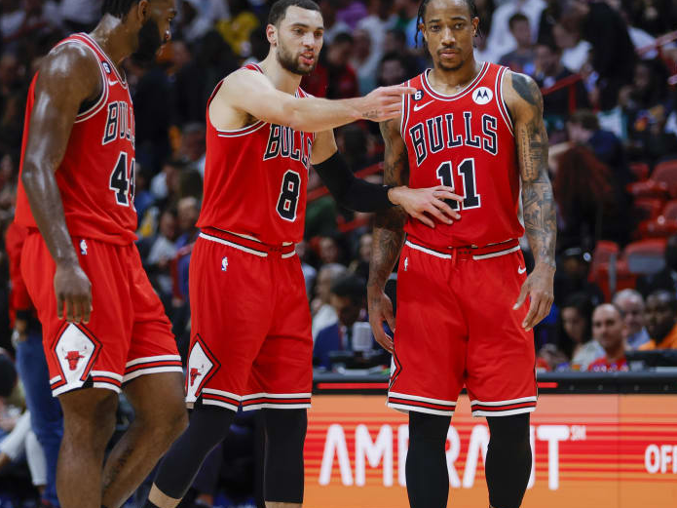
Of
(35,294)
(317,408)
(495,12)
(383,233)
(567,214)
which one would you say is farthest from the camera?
(495,12)

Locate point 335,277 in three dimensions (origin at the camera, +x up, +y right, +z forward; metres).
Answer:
(-0.17, -0.02, 18.22)

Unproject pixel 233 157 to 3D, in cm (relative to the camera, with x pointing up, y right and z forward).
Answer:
(40, -44, 1048)

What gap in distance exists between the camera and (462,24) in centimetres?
1028

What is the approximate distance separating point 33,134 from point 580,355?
8822 millimetres

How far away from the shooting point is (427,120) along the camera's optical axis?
10410 mm

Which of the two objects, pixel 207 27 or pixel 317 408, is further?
pixel 207 27

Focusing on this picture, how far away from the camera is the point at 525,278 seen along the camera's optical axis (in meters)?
10.4

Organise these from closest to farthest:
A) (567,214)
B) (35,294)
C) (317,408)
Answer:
(35,294)
(317,408)
(567,214)

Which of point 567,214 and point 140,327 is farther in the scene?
point 567,214

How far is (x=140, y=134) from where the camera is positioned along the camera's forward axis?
29025 mm

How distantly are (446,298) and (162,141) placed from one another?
19.5 metres

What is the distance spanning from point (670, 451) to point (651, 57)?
536 inches

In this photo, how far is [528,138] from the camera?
33.7 feet

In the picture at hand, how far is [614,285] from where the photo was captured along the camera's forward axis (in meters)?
21.1

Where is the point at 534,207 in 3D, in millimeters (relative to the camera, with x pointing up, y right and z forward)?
(192, 803, 10277)

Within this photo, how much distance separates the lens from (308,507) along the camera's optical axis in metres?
15.1

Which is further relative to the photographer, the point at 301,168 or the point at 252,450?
the point at 252,450

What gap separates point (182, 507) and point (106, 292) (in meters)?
7.23

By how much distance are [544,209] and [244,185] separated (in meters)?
1.25

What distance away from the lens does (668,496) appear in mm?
13605

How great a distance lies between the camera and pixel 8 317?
20.5m

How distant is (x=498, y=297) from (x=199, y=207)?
13.3 metres
